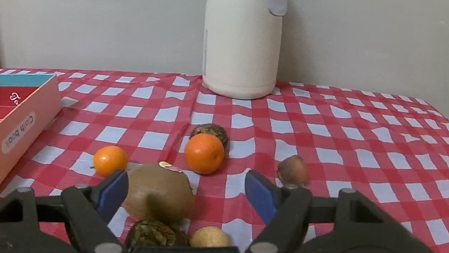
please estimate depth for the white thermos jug Roughly 35.2 centimetres.
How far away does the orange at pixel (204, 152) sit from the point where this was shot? Roughly 24.4 centimetres.
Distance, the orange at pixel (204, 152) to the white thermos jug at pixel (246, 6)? Roughly 22.7 centimetres.
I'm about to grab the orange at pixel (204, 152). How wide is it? Roughly 3.8 centimetres.
